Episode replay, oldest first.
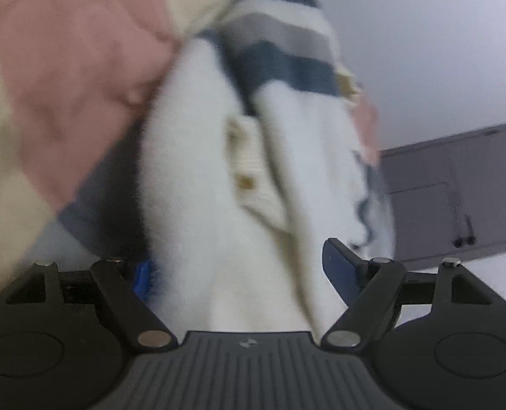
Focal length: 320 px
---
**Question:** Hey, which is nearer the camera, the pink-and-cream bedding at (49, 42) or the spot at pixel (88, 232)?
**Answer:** the pink-and-cream bedding at (49, 42)

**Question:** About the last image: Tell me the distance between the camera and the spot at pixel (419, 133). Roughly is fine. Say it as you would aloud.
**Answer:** one hundred eighty-seven centimetres

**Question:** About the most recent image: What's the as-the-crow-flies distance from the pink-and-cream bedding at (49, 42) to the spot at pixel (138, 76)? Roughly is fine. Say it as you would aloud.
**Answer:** seven centimetres

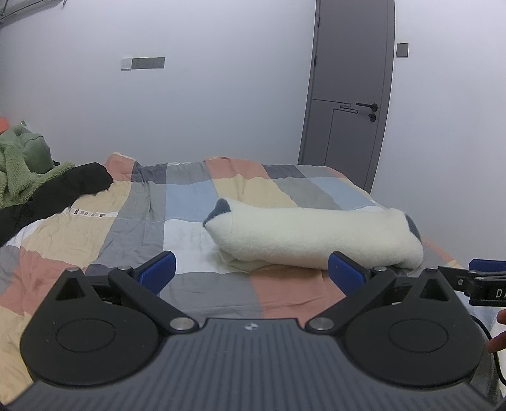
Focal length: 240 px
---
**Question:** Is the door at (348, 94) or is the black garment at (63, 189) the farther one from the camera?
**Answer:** the door

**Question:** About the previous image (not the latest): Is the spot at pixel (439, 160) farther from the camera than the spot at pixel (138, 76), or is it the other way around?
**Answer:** the spot at pixel (439, 160)

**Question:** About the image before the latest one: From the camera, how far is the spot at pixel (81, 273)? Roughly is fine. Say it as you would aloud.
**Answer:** nine centimetres

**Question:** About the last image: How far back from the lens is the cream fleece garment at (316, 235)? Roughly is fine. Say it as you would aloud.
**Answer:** forty-three centimetres

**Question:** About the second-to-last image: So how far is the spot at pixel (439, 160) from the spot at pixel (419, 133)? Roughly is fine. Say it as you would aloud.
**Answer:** twenty-five centimetres

